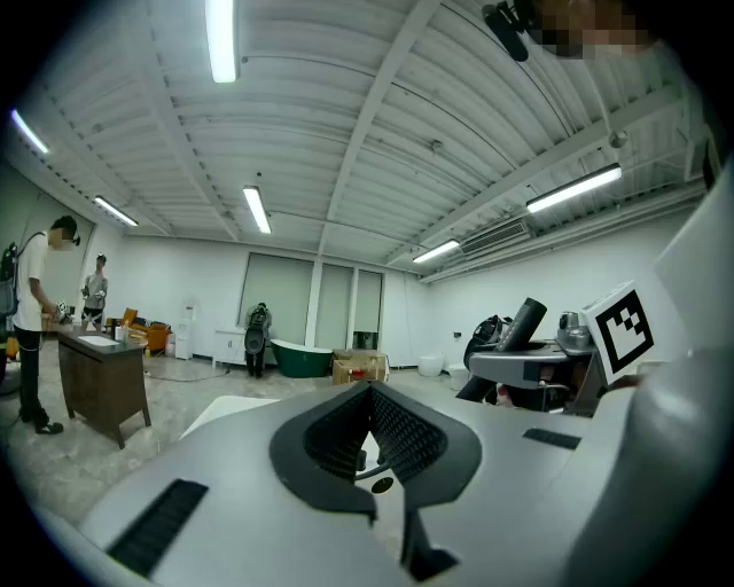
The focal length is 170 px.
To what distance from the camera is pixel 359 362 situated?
9.476 feet

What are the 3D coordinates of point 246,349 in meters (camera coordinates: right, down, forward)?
(-1.991, 0.890, 2.453)

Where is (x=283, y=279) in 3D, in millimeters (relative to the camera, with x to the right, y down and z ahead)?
(-1965, -379, 3859)

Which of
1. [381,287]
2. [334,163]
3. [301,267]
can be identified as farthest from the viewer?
[381,287]

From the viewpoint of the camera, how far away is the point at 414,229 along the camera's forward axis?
3085 millimetres

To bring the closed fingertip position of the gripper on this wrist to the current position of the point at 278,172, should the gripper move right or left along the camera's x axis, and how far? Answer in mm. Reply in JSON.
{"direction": "left", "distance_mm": 1132}

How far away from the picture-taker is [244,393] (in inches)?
79.08

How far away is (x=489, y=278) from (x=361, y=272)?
119.27 inches

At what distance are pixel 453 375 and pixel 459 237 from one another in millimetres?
2698

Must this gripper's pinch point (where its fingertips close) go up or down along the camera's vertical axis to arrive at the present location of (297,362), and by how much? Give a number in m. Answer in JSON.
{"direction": "down", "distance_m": 1.228}

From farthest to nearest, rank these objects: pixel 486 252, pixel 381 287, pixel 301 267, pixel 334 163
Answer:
pixel 381 287 > pixel 301 267 > pixel 486 252 > pixel 334 163

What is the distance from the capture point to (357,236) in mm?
3470

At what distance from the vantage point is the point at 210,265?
3.218 metres

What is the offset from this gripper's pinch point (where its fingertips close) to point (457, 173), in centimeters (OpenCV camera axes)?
(104.6, -148.2, 154.7)

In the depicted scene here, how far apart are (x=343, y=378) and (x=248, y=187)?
2920mm

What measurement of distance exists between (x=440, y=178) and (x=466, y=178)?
31.0 cm

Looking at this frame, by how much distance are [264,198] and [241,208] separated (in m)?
0.599

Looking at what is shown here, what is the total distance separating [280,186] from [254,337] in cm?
239.8

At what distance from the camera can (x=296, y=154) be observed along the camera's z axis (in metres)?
1.531

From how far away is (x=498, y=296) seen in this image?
305.3 cm

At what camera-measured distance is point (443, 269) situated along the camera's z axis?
13.537 ft

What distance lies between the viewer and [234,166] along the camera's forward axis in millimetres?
1568

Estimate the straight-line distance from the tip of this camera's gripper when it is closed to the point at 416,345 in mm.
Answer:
4885

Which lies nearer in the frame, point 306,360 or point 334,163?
point 334,163

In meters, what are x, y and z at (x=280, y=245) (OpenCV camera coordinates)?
(-1.970, -1.123, 3.629)

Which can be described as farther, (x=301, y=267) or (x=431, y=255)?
(x=301, y=267)

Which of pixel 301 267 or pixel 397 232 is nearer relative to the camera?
pixel 397 232
